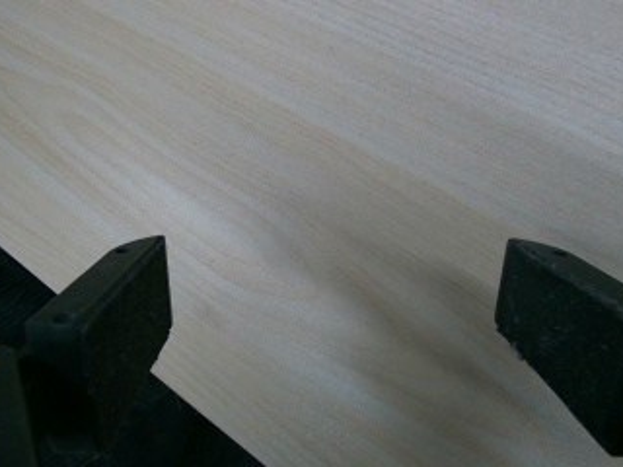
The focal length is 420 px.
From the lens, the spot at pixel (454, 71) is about 0.127 meters away.
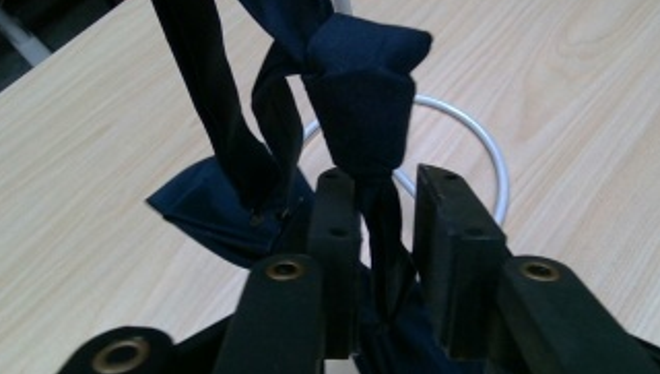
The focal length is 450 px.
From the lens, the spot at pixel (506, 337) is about 0.075 meters away.
